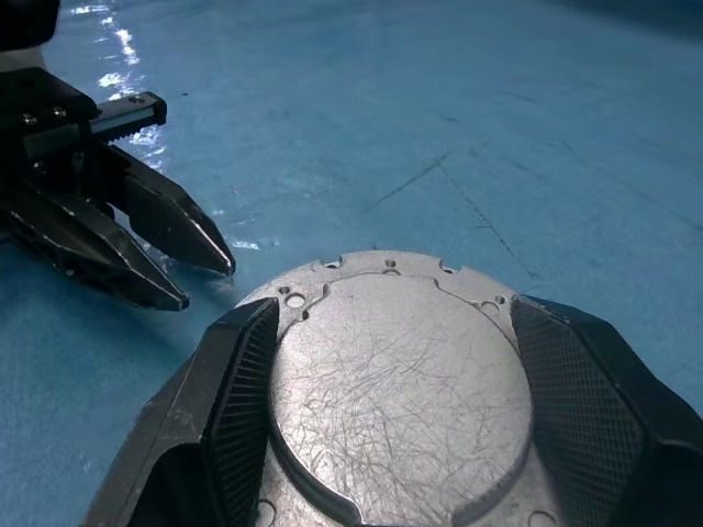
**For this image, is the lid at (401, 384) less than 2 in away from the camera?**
No.

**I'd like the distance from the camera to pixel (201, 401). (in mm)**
67 mm.

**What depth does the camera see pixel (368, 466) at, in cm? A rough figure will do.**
8 cm.

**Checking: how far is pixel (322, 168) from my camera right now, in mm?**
240 mm.

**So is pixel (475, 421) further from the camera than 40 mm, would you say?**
Yes.

